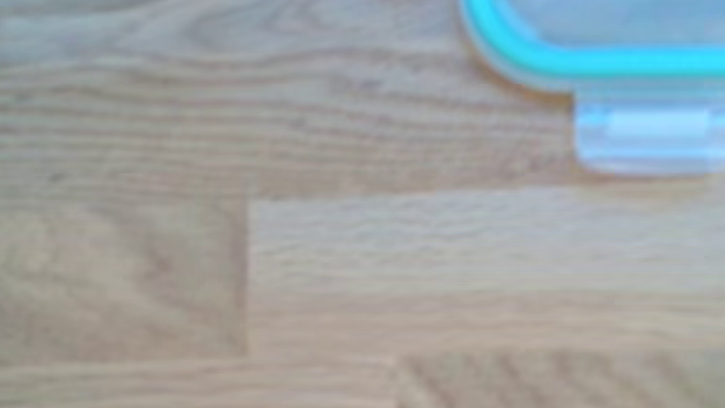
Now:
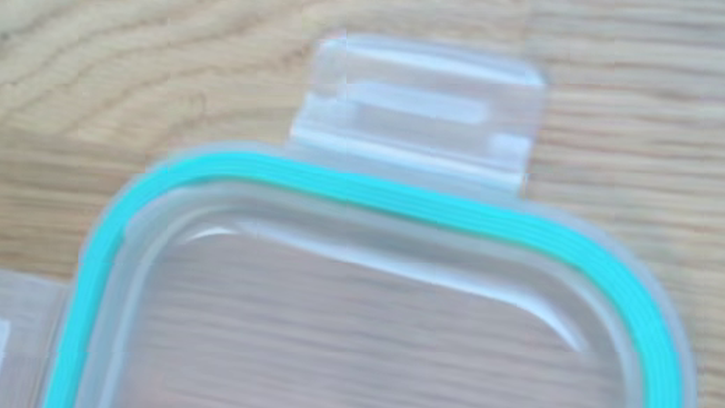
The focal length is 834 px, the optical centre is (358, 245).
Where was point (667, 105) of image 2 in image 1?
out of view
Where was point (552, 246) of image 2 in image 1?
out of view
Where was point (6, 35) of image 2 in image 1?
out of view
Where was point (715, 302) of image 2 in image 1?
out of view
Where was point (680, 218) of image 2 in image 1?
out of view
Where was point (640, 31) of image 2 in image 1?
out of view
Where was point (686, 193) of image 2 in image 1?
out of view
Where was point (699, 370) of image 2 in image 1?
out of view
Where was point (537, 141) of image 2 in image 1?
out of view
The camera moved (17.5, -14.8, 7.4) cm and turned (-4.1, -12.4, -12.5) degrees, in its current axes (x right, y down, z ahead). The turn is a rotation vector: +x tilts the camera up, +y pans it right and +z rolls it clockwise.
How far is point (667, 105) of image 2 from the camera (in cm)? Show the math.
Match in image 1: out of view, so can't triangulate
Depth by eye: about 16.0 cm
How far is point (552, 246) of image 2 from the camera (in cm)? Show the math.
Match in image 1: out of view, so can't triangulate
Depth by eye: about 16.1 cm
